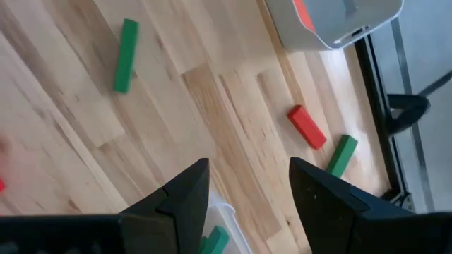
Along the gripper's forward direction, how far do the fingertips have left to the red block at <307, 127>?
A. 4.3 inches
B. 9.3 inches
B.
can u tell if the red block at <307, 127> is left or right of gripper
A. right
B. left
A.
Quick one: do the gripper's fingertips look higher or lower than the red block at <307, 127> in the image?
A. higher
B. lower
B.
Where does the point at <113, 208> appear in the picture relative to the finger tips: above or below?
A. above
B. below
B.
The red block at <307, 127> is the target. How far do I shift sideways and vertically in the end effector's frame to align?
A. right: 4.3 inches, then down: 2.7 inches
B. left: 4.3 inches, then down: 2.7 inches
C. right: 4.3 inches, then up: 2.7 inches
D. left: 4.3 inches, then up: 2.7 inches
A.
